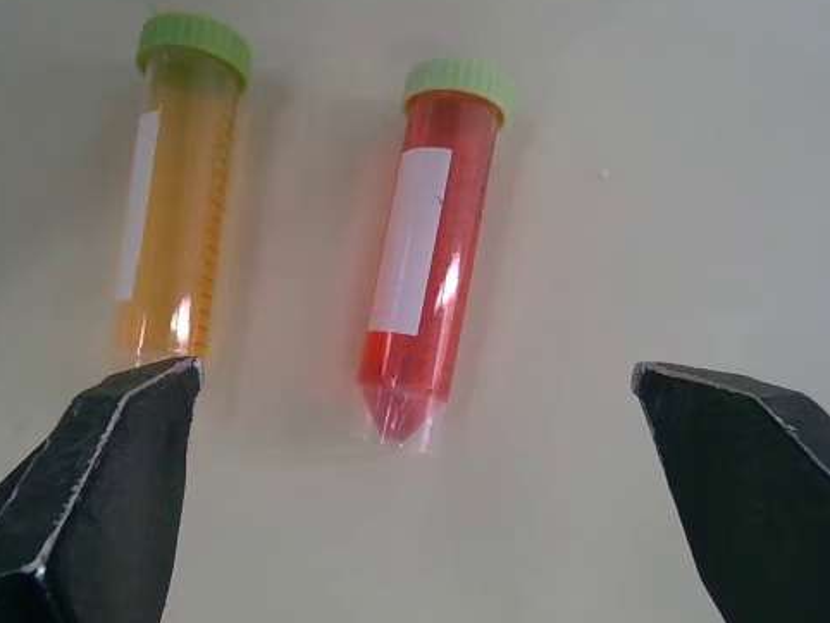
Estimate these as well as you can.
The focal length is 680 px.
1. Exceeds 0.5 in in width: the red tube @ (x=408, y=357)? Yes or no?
yes
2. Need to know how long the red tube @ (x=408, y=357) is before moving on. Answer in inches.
4.3 in
